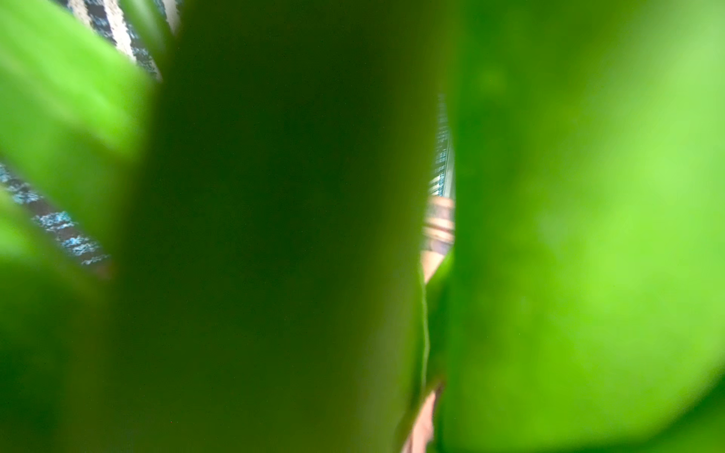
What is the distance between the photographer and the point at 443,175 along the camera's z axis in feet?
0.210

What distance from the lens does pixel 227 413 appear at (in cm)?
8.5

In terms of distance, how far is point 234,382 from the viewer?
8.6 cm
